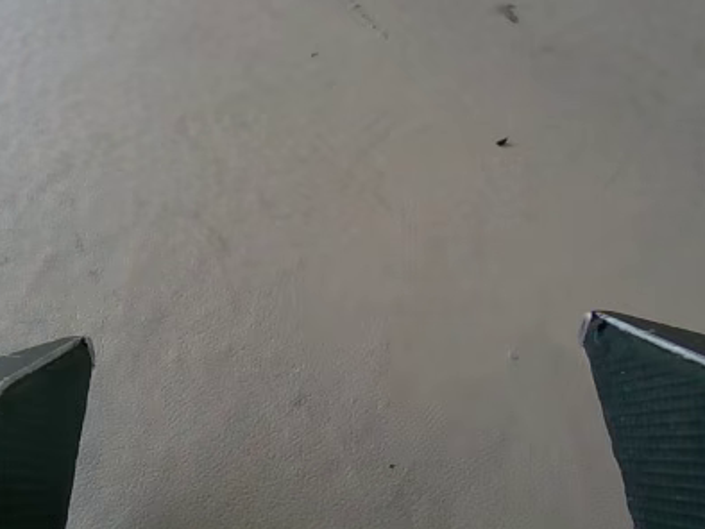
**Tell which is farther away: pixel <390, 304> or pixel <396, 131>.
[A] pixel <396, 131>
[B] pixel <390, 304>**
A

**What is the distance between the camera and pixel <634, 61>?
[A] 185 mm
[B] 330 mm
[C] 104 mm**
A

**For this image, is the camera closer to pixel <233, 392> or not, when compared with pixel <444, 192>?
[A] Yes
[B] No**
A

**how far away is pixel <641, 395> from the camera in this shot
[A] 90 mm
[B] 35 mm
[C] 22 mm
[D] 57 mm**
A

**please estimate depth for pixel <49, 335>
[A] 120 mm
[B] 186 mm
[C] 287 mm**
A

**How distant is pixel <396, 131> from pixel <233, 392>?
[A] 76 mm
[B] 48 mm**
A

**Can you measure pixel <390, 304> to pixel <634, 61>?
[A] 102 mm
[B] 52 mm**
A

